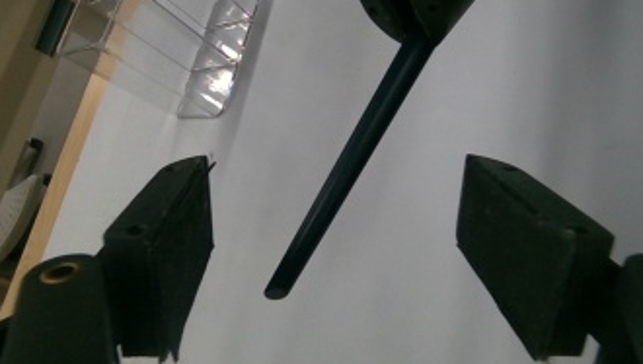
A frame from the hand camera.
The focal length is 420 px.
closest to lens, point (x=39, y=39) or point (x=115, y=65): Point (x=115, y=65).
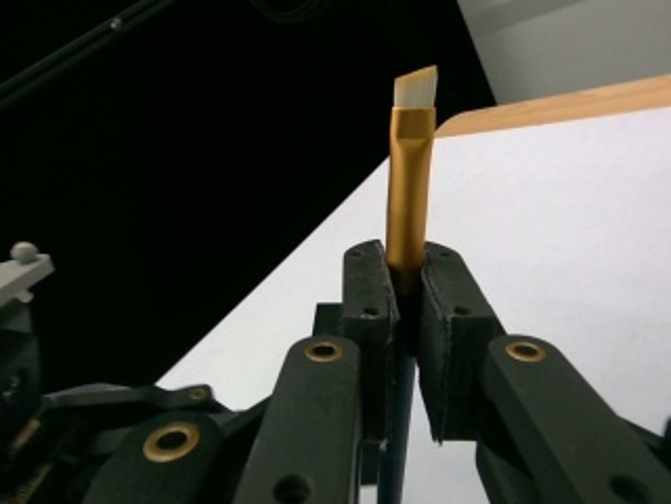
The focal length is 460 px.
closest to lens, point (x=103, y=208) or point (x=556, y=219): Point (x=556, y=219).
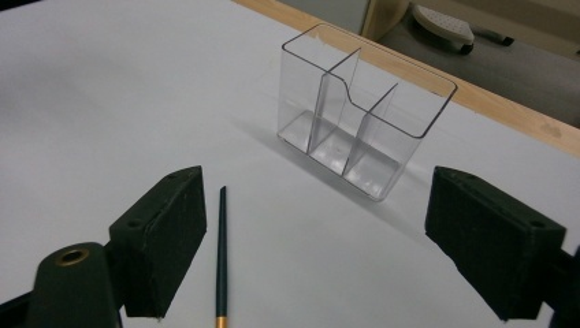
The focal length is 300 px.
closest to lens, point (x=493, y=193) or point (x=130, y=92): Point (x=493, y=193).
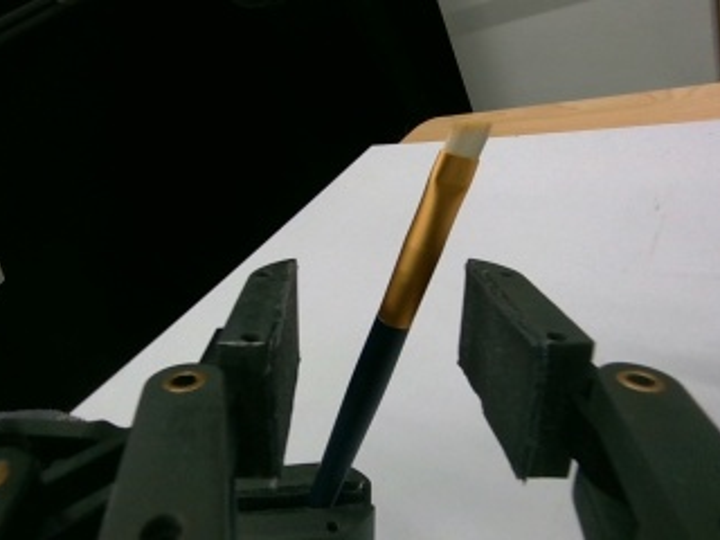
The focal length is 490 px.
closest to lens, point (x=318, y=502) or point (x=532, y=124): Point (x=318, y=502).
